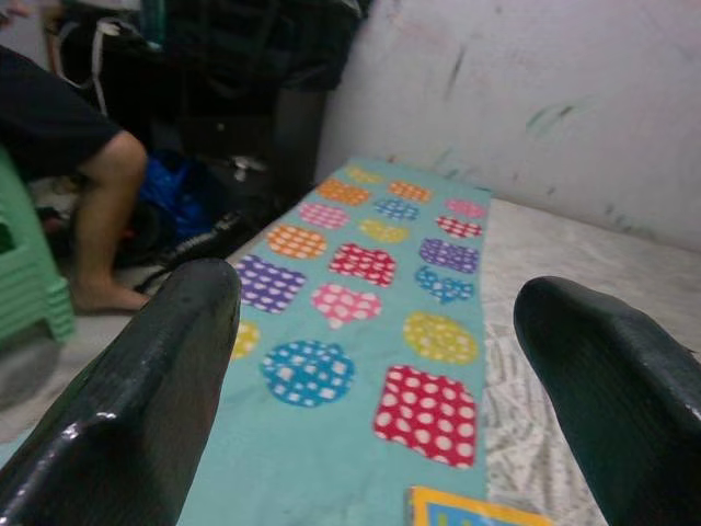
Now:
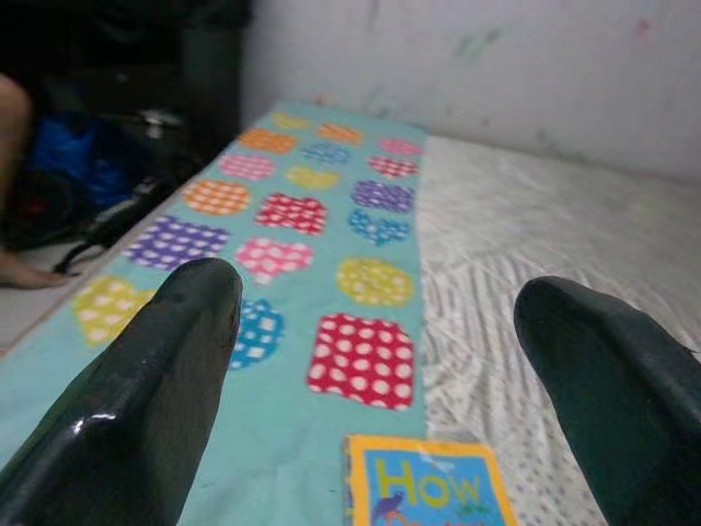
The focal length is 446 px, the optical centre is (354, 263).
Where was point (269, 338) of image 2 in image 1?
[340, 381]
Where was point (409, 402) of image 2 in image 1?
[470, 462]
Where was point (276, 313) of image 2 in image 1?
[347, 358]
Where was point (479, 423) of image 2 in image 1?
[539, 494]
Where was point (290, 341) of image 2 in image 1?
[359, 386]
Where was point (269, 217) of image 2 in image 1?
[342, 265]
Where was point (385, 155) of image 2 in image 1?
[451, 215]
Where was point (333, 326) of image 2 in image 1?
[399, 377]
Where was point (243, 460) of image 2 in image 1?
[314, 495]
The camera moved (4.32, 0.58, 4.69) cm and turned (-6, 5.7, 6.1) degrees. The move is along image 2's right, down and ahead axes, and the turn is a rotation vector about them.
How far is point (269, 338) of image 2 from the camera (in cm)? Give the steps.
In image 1: (340, 381)
Lens distortion: small
Without the rotation = (340, 381) rotated by (6, -5.7, -6.1) degrees = (306, 336)
Parallax in x = 306 − 269 = 37 px
Pixels from centre = 306 − 354 = -48 px
Depth = (focal length × move right − pixels from centre × move ahead) ÷ parallax = (446 × 4.32 − (-48) × 4.69) ÷ 37 = (1926.72 − (-225.12)) ÷ 37 = 2151.84 ÷ 37 = 58.2 cm
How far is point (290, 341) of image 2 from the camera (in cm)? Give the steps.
In image 1: (359, 386)
Lens distortion: small
Without the rotation = (359, 386) rotated by (6, -5.7, -6.1) degrees = (325, 338)
Parallax in x = 325 − 290 = 35 px
Pixels from centre = 325 − 354 = -29 px
Depth = (focal length × move right − pixels from centre × move ahead) ÷ parallax = (446 × 4.32 − (-29) × 4.69) ÷ 35 = (1926.72 − (-136.01)) ÷ 35 = 2062.73 ÷ 35 = 58.9 cm
